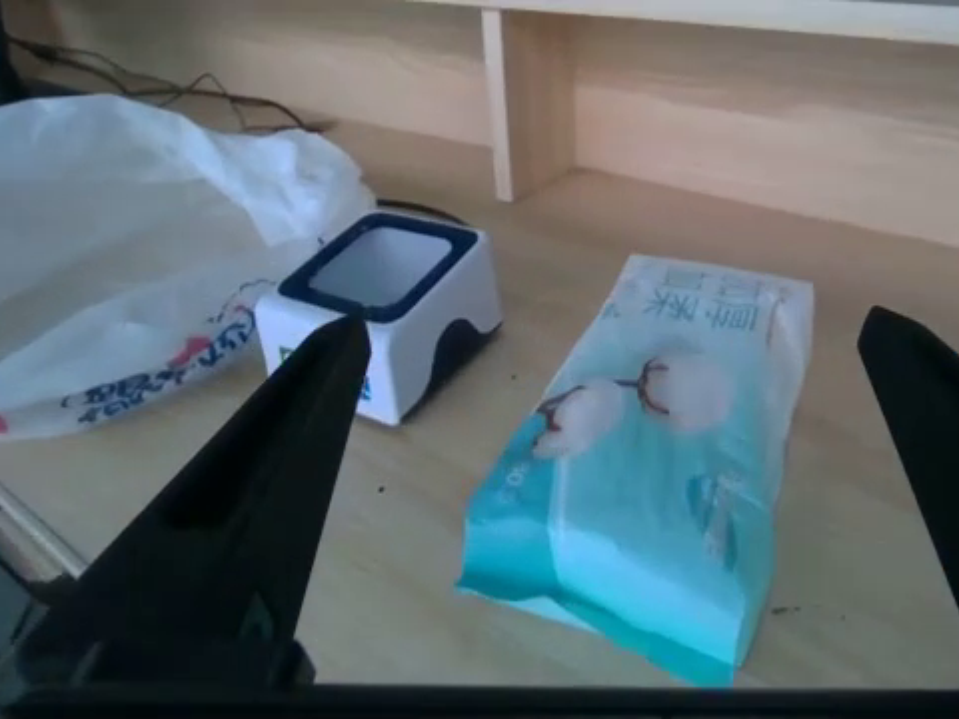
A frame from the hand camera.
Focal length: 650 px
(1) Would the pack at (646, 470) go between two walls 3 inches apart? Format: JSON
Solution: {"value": false}
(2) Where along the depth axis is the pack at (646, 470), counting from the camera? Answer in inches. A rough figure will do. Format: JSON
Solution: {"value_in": 10}
